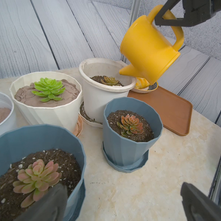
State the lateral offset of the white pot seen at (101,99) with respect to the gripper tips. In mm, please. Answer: Around 50 mm to the left.
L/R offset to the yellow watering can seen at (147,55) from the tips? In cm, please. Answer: 6.2 cm to the right, roughly.
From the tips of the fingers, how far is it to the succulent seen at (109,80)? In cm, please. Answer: I'd put it at 32.2 cm.
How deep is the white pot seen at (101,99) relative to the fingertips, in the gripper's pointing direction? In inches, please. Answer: The white pot seen at (101,99): 10.1 in.
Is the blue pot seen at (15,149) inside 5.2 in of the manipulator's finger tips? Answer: No.
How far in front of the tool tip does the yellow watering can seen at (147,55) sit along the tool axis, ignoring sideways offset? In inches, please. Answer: 9.6 in from the fingertips.
